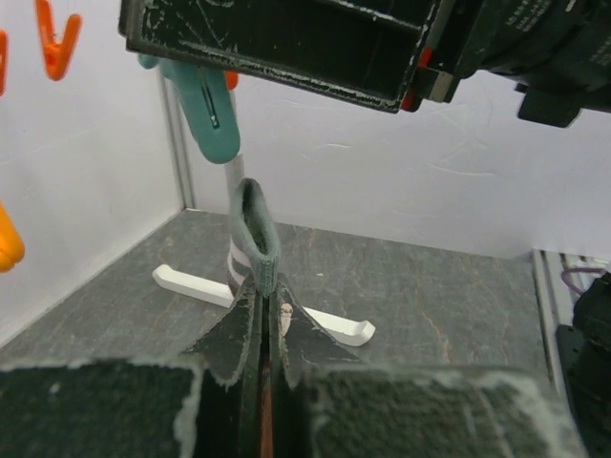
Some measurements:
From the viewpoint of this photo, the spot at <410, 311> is 0.627 m away.
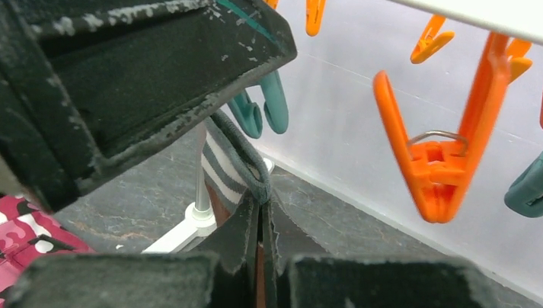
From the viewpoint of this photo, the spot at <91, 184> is 0.048 m away.
